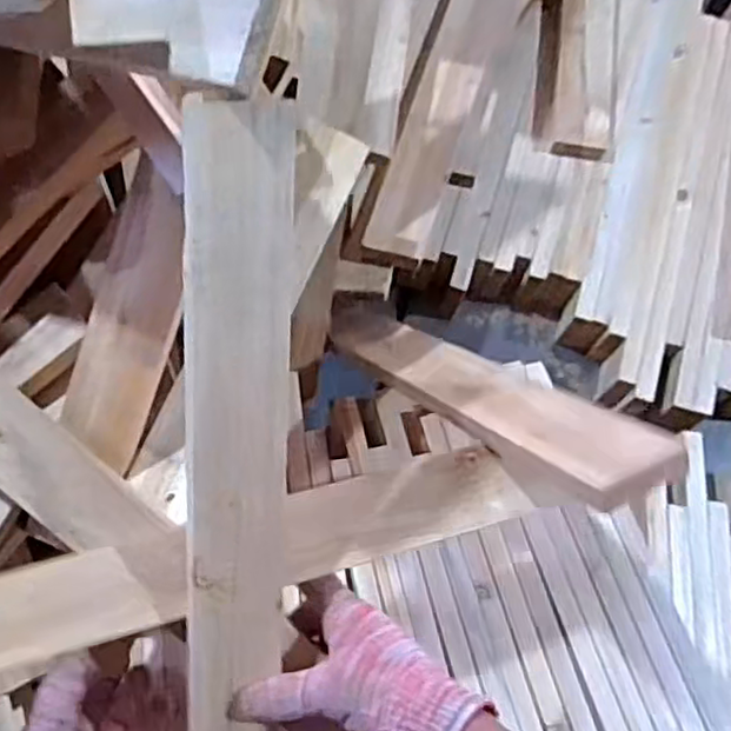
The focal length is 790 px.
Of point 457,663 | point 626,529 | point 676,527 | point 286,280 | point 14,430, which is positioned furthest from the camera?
point 676,527

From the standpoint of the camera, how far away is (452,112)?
88.2 cm

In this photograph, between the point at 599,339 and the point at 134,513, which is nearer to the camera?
the point at 134,513

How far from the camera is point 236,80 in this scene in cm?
42.6

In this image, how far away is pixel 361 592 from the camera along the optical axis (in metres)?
0.650

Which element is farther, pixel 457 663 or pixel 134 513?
pixel 457 663

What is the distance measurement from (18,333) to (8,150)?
0.444ft

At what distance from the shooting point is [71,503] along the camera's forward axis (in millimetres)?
520

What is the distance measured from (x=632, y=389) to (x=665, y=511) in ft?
0.419

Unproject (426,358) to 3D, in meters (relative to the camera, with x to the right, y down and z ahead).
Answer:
(0.047, -0.002, 0.695)

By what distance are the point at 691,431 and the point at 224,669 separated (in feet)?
1.801

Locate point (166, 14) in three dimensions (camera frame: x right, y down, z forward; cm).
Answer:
(-10.9, -18.4, 44.3)

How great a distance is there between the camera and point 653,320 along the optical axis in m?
0.881

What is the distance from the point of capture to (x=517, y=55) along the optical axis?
988 mm

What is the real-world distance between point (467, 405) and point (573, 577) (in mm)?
209

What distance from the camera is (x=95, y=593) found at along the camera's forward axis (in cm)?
47.2

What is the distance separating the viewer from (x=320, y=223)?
68.5cm

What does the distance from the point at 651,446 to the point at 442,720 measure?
20.4 centimetres

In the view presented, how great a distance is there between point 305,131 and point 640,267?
0.405 m

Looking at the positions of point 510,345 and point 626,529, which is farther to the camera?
point 510,345

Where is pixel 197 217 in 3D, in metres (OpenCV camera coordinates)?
(-0.093, -0.078, 0.436)

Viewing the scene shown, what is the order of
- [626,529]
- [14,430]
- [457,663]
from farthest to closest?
[626,529], [457,663], [14,430]

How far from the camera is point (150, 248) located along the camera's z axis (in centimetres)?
54.3
